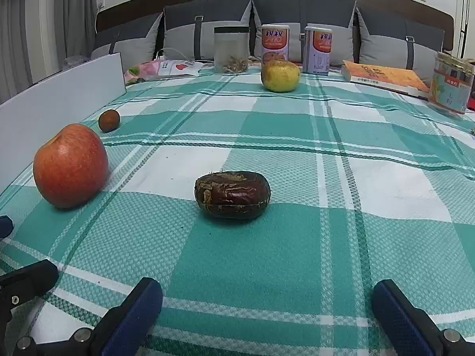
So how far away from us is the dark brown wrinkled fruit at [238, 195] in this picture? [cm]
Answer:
13.0 cm from the camera.
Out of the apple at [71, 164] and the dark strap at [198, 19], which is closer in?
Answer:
Pretty sure it's the apple.
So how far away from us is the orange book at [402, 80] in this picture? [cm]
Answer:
Maybe 45.3 cm.
